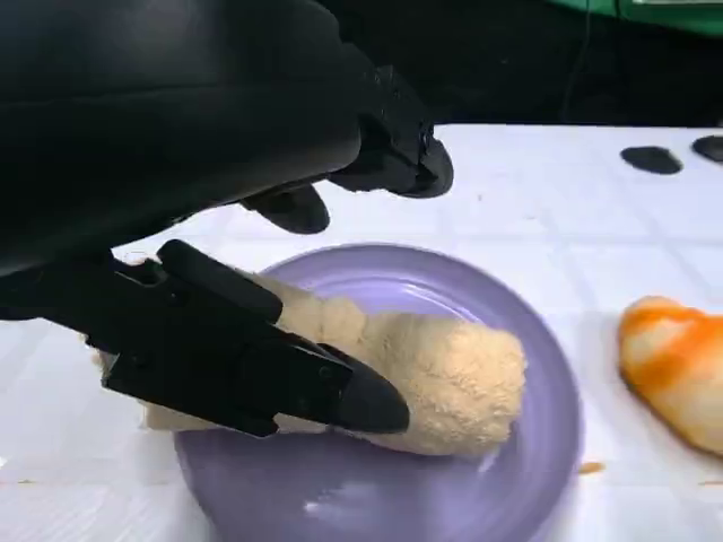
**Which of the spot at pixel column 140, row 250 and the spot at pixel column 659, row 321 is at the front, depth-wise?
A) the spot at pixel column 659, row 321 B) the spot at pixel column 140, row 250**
A) the spot at pixel column 659, row 321

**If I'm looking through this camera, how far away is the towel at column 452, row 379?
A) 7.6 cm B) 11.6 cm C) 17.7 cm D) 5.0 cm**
C) 17.7 cm

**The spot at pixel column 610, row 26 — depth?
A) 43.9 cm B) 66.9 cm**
B) 66.9 cm

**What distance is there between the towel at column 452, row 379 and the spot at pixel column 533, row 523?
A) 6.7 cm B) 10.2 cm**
A) 6.7 cm

